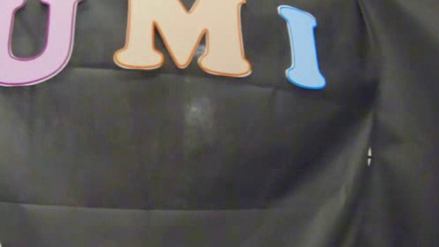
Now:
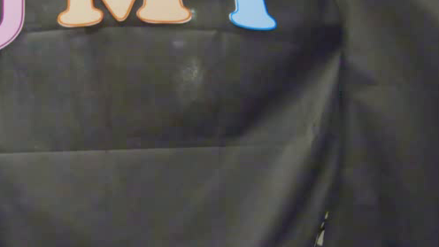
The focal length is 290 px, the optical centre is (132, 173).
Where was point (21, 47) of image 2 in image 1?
[65, 83]
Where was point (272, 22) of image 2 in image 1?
[322, 81]
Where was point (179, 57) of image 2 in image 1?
[233, 115]
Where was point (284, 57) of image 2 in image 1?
[328, 117]
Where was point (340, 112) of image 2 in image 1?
[368, 172]
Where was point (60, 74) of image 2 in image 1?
[108, 121]
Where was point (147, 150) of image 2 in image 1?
[192, 210]
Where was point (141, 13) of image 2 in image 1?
[202, 62]
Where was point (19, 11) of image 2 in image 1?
[67, 39]
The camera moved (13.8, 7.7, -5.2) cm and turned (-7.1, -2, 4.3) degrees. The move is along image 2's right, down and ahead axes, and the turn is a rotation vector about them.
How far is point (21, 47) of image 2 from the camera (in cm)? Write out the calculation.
In image 1: (65, 83)
Lens distortion: too large to triangulate
Estimated depth ≈ 65.9 cm
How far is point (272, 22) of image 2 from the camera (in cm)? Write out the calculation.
In image 1: (322, 81)
Lens distortion: too large to triangulate
Estimated depth ≈ 66.3 cm
